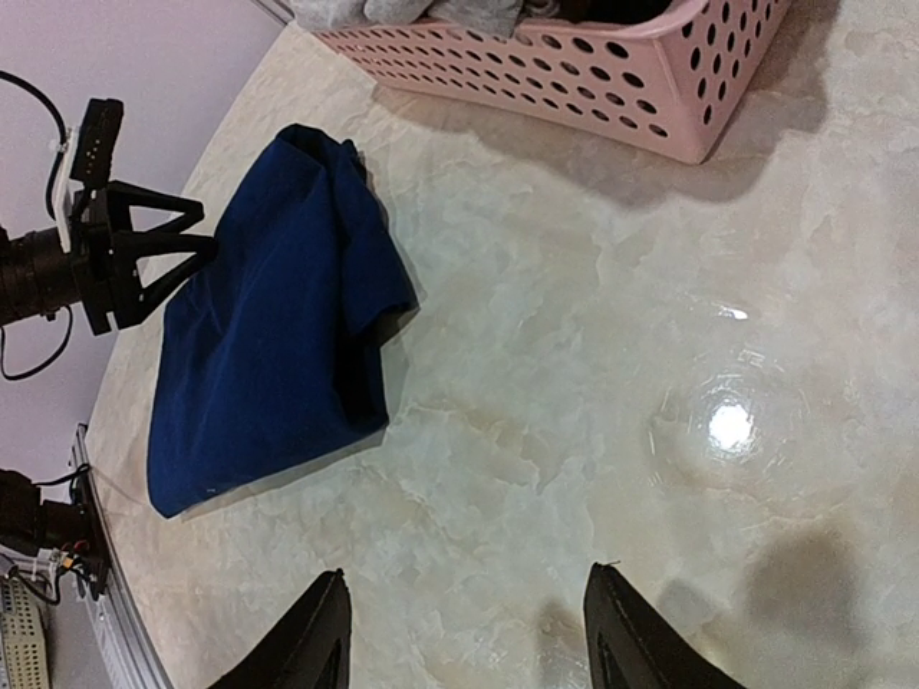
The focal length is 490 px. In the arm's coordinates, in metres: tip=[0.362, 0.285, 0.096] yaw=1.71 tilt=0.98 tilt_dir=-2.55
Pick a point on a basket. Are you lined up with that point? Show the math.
Basket: at (658, 85)
Where the gripper would land if it went straight down: (600, 566)
Offset right in the picture: about 0.064 m
Offset up in the picture: about 0.147 m
Picture right, in the arm's axes = (cos(yaw), sin(yaw)) = (cos(1.71), sin(1.71)) = (-0.139, 0.990)
Picture up, in the arm's axes = (-sin(yaw), cos(yaw)) = (-0.990, -0.139)
Move = offset right * picture right + offset up * picture up = 0.064 * (-0.139, 0.990) + 0.147 * (-0.990, -0.139) = (-0.154, 0.043) m
Goal = tip + move = (0.362, 0.285) + (-0.154, 0.043) = (0.208, 0.328) m
Distance to move = sqrt((-0.154)^2 + 0.043^2) = 0.160 m
Lined up (within 0.02 m)? 0.160 >= 0.02, so no
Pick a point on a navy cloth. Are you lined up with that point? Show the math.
Navy cloth: at (269, 383)
Where the gripper would land if it went straight down: (600, 566)
Offset right in the picture: about -0.148 m
Offset up in the picture: about 0.088 m
Picture right, in the arm's axes = (cos(yaw), sin(yaw)) = (cos(1.71), sin(1.71)) = (-0.139, 0.990)
Picture up, in the arm's axes = (-sin(yaw), cos(yaw)) = (-0.990, -0.139)
Move = offset right * picture right + offset up * picture up = -0.148 * (-0.139, 0.990) + 0.088 * (-0.990, -0.139) = (-0.067, -0.159) m
Goal = tip + move = (0.362, 0.285) + (-0.067, -0.159) = (0.295, 0.126) m
Distance to move = sqrt((-0.067)^2 + (-0.159)^2) = 0.173 m
Lined up (within 0.02 m)? 0.173 >= 0.02, so no
